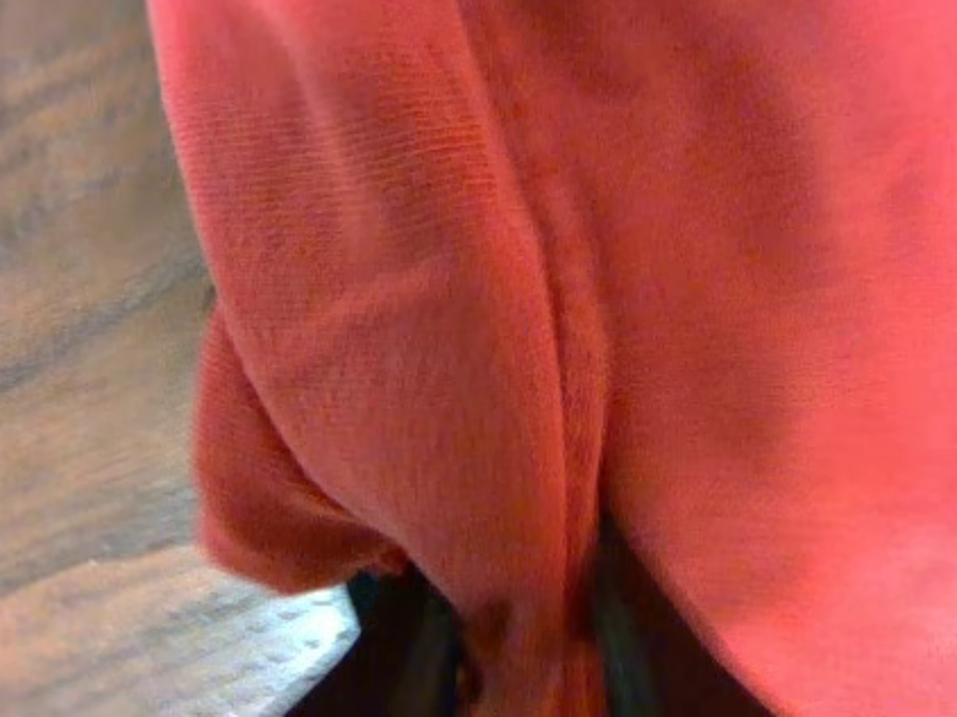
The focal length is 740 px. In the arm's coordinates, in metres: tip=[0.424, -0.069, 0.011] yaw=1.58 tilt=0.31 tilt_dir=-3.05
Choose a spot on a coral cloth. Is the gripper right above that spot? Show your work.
Coral cloth: pixel (722, 196)
Going straight down, the gripper lands at: (515, 575)
Offset right in the picture: about 0.028 m
Offset up in the picture: about 0.049 m
Picture right, in the arm's axes = (cos(yaw), sin(yaw)) = (cos(1.58), sin(1.58)) = (-0.009, 1.000)
Picture up, in the arm's axes = (-sin(yaw), cos(yaw)) = (-1.000, -0.009)
Move = offset right * picture right + offset up * picture up = 0.028 * (-0.009, 1.000) + 0.049 * (-1.000, -0.009) = (-0.049, 0.028) m
New position = tip + move = (0.424, -0.069) + (-0.049, 0.028) = (0.375, -0.041) m
Distance to move = sqrt((-0.049)^2 + 0.028^2) = 0.056 m
Lined up (within 0.02 m)? 0.056 >= 0.02, so no
